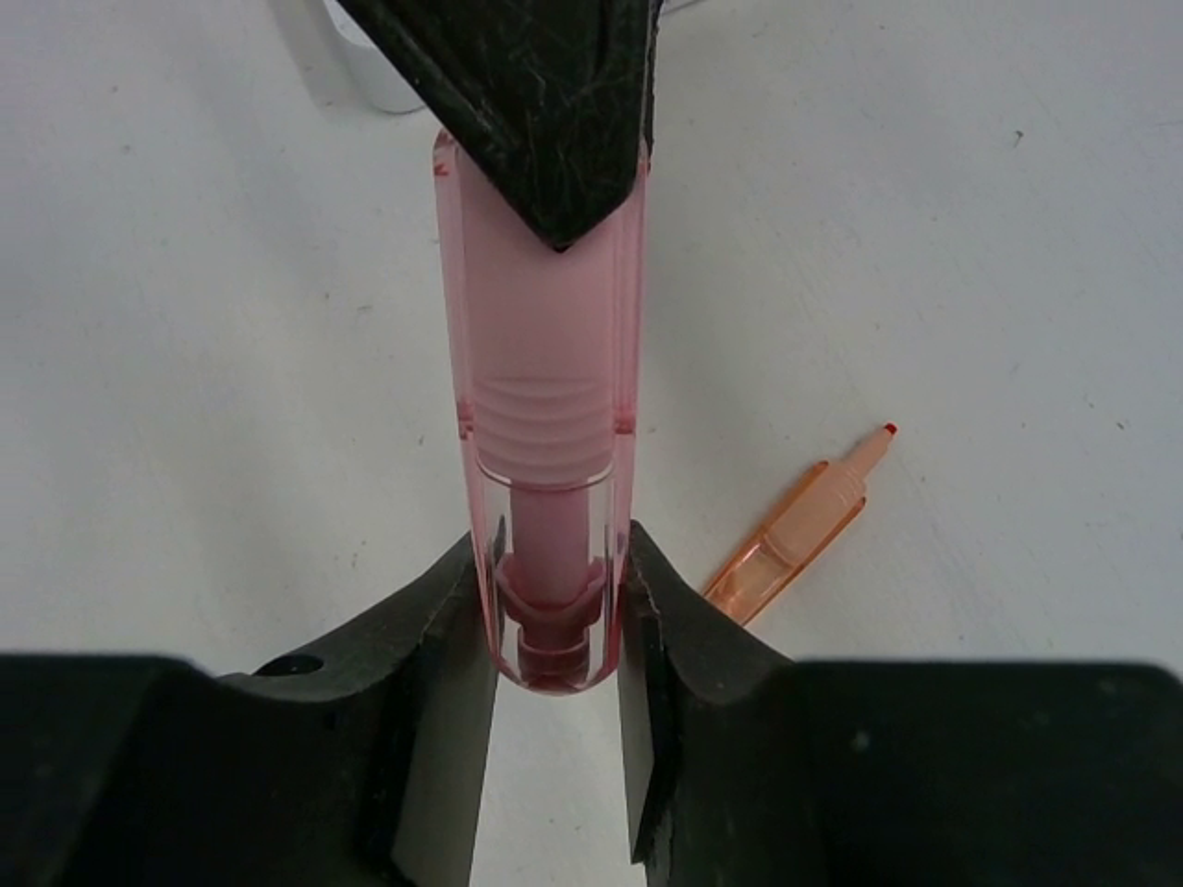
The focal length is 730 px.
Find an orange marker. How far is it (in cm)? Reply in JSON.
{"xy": [827, 498], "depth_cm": 29.8}
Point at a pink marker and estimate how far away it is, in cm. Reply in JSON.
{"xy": [544, 322], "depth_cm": 9.0}
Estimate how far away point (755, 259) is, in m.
0.336
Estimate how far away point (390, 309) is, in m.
0.324
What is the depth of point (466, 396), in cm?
9.8
